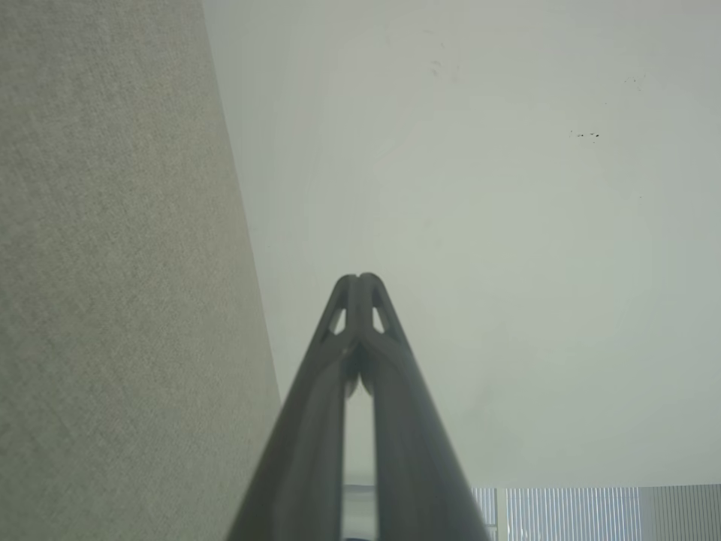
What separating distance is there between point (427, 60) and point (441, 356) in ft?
2.009

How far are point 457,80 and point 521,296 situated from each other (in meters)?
0.445

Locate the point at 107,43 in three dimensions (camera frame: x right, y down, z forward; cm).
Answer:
(-13.4, -12.0, 18.7)

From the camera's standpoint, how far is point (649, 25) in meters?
0.479

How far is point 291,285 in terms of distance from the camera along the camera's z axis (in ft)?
2.449

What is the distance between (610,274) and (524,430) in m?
0.461

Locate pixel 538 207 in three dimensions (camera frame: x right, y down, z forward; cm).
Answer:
(31.7, -11.4, 64.0)

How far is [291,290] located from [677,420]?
39.27 inches

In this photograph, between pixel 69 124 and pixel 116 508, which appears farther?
pixel 116 508

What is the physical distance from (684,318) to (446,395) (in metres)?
0.559

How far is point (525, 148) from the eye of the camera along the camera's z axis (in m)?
0.583

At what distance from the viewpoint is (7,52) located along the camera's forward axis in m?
0.134

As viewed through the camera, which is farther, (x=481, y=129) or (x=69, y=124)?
(x=481, y=129)

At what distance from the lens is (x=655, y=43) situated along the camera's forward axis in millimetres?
491

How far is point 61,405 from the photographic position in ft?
0.555

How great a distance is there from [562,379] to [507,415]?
0.539 feet

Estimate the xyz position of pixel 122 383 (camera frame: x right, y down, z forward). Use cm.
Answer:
(-13.5, 6.4, 20.8)

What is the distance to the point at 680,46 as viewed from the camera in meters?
0.490

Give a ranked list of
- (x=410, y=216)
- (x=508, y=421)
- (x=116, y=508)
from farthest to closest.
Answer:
(x=508, y=421) → (x=410, y=216) → (x=116, y=508)

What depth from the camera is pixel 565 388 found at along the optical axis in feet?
2.941

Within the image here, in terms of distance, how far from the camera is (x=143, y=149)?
0.221 meters

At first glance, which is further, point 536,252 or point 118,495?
point 536,252

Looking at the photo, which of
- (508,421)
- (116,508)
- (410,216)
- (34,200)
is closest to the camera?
(34,200)
